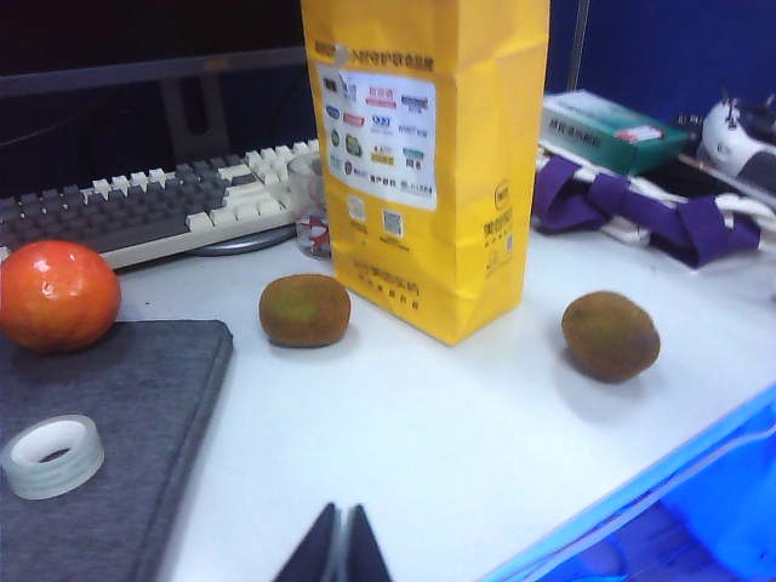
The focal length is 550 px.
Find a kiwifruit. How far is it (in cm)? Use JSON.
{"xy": [303, 308], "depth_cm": 41.4}
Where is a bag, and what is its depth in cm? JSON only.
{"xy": [427, 85], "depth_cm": 34.4}
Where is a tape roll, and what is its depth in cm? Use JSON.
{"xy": [55, 455], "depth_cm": 31.0}
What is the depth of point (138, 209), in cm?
56.1
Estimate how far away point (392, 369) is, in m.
0.42
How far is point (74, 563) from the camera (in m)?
0.26
